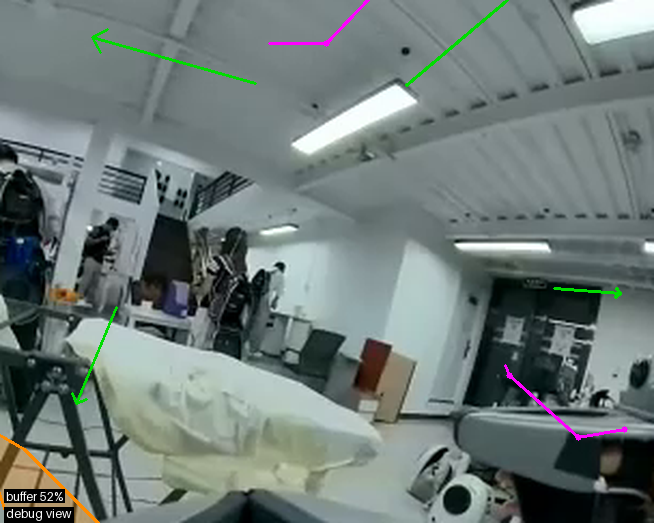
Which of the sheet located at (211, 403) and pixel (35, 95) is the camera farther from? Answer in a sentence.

Measured from the camera, the farther of the sheet located at (211, 403) and pixel (35, 95) is pixel (35, 95).

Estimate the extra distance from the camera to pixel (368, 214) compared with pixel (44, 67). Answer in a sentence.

Taking pixel (44, 67) as the reference, pixel (368, 214) is farther away by 2.67 m.

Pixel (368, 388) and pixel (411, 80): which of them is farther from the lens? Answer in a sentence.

Of pixel (368, 388) and pixel (411, 80), the more remote from the camera is pixel (368, 388).

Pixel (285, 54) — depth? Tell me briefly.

The distance between the lens and pixel (285, 54) is 2.34 m.

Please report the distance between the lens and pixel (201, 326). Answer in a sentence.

Seen from the camera, pixel (201, 326) lies at a depth of 2.59 m.

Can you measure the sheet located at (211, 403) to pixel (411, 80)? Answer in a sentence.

distance from the sheet located at (211, 403) to pixel (411, 80) is roughly 2.62 m

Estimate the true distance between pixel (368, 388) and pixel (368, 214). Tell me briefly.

From pixel (368, 388) to pixel (368, 214) it is 2.53 m.

